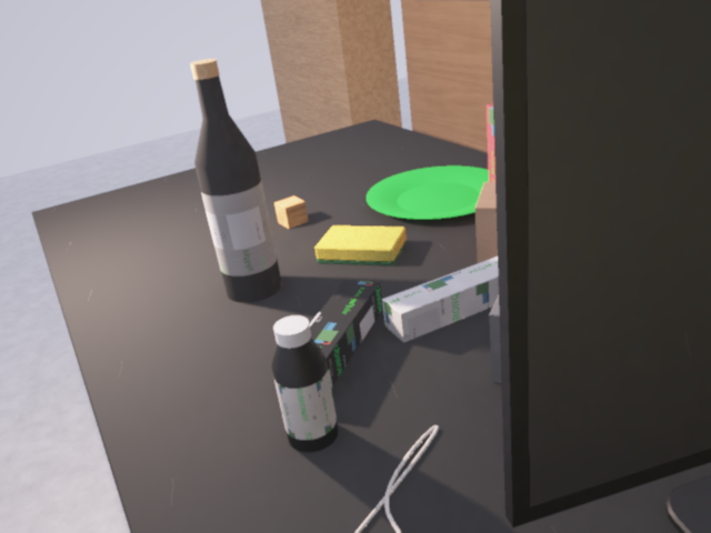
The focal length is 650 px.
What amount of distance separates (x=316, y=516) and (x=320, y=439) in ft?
0.252

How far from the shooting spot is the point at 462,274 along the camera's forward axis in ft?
2.497

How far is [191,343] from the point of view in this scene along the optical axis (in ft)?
2.535

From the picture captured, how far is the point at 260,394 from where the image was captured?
2.186 feet

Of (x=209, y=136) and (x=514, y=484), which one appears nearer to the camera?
(x=514, y=484)

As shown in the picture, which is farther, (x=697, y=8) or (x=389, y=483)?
(x=389, y=483)

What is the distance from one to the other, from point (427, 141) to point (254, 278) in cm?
68.5

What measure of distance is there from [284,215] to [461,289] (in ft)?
1.332

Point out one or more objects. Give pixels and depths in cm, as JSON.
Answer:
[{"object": "bottle", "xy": [233, 195], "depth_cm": 78.0}, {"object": "sponge", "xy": [361, 245], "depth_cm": 89.5}, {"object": "block", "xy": [291, 212], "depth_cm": 104.3}]

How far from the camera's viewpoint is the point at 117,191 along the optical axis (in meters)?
1.349

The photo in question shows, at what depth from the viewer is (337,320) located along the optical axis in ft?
2.318

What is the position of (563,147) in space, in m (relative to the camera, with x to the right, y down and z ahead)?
(0.077, -0.044, 0.237)

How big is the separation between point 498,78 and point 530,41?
0.015 metres

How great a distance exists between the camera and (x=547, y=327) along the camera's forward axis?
270 millimetres

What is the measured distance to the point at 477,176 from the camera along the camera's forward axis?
3.690ft

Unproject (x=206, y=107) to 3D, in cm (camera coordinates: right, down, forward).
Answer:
(-17.4, -18.6, 75.4)

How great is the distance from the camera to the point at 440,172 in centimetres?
116.2

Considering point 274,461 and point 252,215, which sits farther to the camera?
point 252,215
